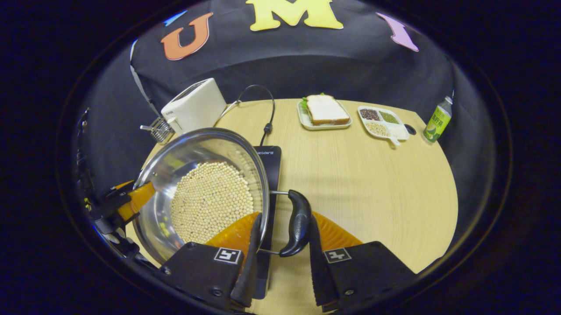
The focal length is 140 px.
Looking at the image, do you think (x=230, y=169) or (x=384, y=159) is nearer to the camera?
(x=230, y=169)

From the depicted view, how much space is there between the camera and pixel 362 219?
0.706ft

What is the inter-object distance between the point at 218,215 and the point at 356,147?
0.345 metres

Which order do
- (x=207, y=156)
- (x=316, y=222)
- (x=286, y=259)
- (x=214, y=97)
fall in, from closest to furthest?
(x=316, y=222), (x=286, y=259), (x=207, y=156), (x=214, y=97)

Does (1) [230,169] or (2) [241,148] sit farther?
(1) [230,169]

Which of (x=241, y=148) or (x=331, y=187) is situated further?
(x=331, y=187)

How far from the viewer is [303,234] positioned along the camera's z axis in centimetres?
10.8

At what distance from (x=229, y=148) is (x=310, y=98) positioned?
12.85 inches

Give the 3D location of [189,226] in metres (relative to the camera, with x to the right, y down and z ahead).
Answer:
(-0.162, 0.131, 0.182)

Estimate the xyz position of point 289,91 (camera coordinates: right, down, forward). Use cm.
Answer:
(3.5, -35.3, 55.8)

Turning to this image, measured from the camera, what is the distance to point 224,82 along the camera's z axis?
1.699 ft

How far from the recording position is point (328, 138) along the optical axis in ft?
1.149

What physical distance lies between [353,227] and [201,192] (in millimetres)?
287

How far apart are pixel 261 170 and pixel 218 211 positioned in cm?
12.2

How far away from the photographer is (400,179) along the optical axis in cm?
24.4

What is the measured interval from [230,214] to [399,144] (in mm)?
420

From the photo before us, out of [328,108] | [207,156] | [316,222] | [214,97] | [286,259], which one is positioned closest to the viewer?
[316,222]

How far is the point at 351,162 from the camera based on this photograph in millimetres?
298

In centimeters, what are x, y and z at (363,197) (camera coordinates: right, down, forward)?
(16.3, 8.5, 24.2)

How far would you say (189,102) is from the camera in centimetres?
30.4

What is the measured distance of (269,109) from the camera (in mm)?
464

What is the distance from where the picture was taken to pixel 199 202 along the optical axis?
20.8 cm

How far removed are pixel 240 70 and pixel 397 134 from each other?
649 mm
